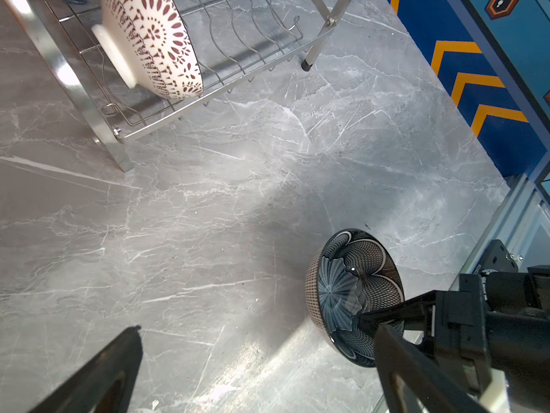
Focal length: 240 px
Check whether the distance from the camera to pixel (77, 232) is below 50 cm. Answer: yes
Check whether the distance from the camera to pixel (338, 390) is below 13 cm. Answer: no
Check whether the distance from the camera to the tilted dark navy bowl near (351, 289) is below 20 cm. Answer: no
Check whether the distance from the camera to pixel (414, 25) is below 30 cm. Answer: no
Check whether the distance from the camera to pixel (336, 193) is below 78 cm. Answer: yes
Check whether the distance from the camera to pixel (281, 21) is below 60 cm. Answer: yes
